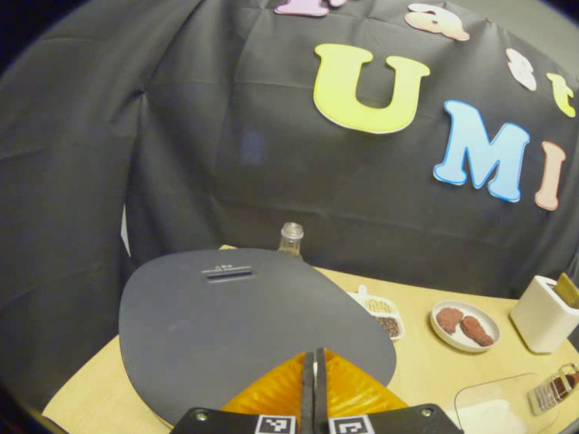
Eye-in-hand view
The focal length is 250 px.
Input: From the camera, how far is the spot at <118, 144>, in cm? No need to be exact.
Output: The depth of the spot at <118, 144> is 59 centimetres.
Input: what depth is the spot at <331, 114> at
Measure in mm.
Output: In camera coordinates, the spot at <331, 114> has a depth of 657 millimetres.
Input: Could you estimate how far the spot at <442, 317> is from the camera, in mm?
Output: The spot at <442, 317> is at a depth of 477 millimetres.
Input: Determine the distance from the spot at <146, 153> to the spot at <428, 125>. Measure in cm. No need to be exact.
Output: The estimated distance from the spot at <428, 125> to the spot at <146, 153> is 88 centimetres.
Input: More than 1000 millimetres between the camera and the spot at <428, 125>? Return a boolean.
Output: False
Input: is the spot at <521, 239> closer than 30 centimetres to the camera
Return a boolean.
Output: False
